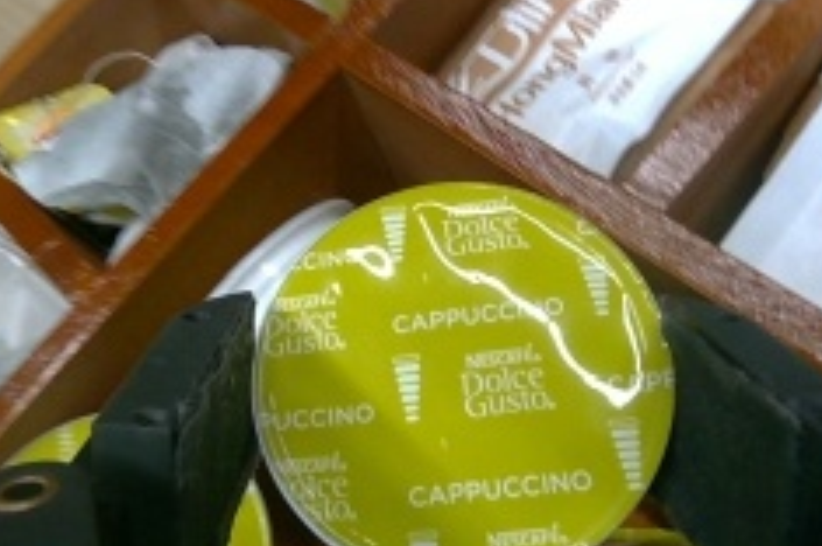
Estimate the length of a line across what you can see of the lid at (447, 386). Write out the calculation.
Actual span ≈ 4.5 cm
Edge pixels: (257, 386), (669, 386)
Apparent span = 669 − 257 = 412 px
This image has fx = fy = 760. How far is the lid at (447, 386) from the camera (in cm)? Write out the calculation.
Depth = focal length × actual span / apparent span = 760 × 4.5 / 412 = 8.3 cm
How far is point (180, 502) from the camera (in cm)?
6.7
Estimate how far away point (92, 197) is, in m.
0.145
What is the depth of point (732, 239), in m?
0.118
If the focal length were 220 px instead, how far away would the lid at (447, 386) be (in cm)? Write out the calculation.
Depth = focal length × actual span / apparent span = 220 × 4.5 / 412 = 2.4 cm
